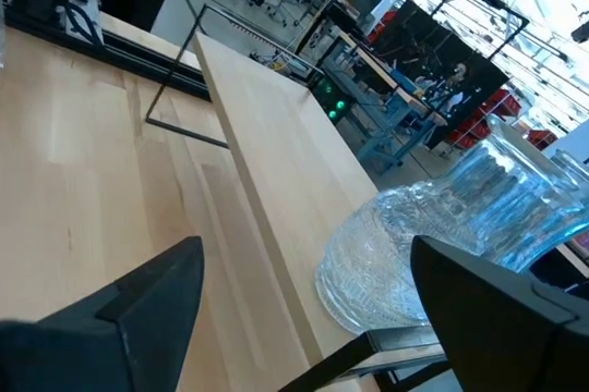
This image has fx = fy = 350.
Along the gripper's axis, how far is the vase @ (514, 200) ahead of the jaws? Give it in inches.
roughly 2.4 inches
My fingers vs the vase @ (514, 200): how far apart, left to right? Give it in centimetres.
right by 10.6 centimetres
